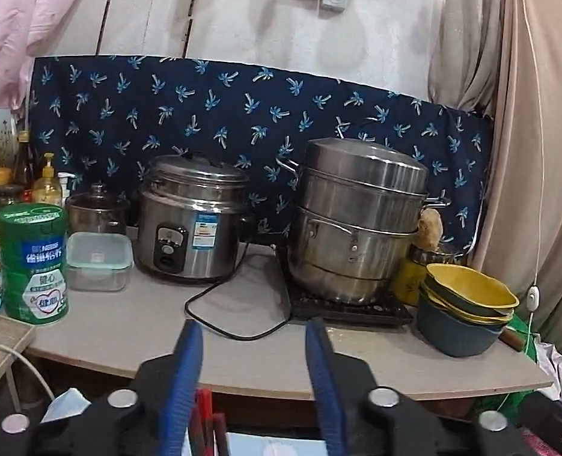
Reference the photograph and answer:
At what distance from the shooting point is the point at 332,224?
70.6cm

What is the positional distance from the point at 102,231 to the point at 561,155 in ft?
4.490

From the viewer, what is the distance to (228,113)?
0.960 m

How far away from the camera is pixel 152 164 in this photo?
771 mm

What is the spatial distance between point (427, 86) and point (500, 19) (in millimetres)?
367

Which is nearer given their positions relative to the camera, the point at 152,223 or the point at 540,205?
the point at 152,223

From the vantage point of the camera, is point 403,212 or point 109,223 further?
point 109,223

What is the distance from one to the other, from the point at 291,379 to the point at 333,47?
3.138 ft

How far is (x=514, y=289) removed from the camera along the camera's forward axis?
1067 millimetres

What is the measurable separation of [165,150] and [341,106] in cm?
50.5

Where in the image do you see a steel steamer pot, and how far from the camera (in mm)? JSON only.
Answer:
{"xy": [357, 225], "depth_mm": 701}

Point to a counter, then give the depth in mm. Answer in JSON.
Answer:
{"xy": [142, 321], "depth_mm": 616}

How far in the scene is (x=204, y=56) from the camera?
101.1cm

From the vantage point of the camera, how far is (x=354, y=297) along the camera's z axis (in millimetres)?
754

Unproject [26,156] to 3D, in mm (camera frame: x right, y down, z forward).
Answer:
(-659, -190, 785)

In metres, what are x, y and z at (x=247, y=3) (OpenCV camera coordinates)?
(-0.089, -0.689, 0.982)

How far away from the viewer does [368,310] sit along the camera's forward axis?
2.478 feet

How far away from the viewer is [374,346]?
696mm

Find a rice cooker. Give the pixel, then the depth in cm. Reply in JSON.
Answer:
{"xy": [190, 225], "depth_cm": 74.1}

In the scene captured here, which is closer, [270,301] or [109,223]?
[270,301]

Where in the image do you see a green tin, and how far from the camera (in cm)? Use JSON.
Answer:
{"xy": [33, 262], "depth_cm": 47.8}
